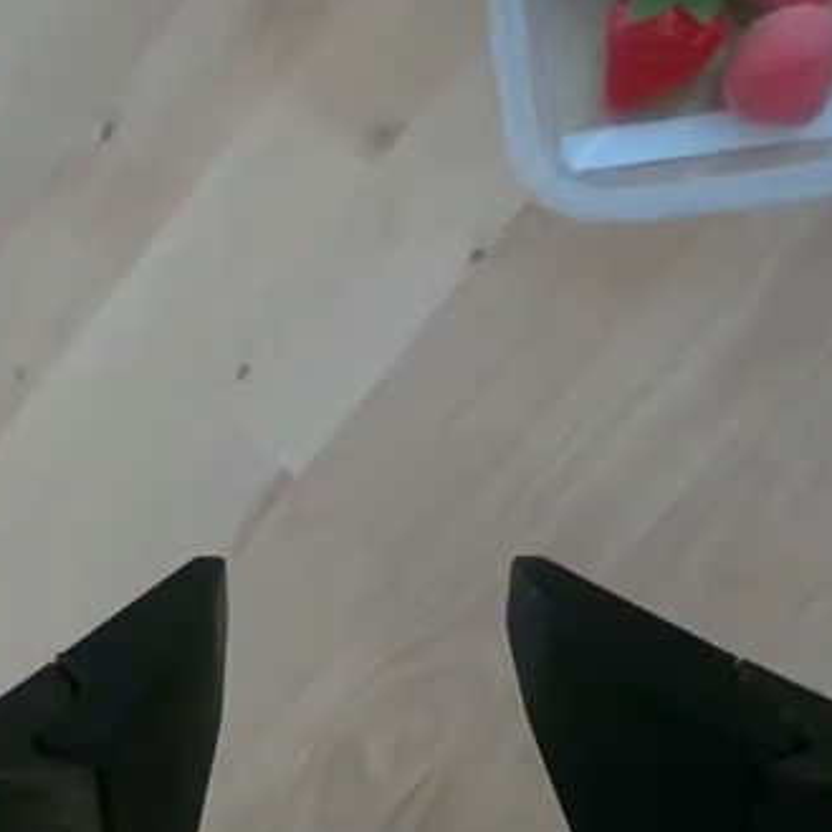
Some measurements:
- if the hand moves 3.7 inches straight ahead, does it still fall short of the pink berry located at (790, 54)
Write 1 for yes and 0 for no.
- 1
- Calculate the tool-frame translation, excluding approach, that aligns the gripper with the pink berry located at (790, 54). Use inches. Tell me briefly.
- It needs 4.8 inches right and 3.3 inches up.
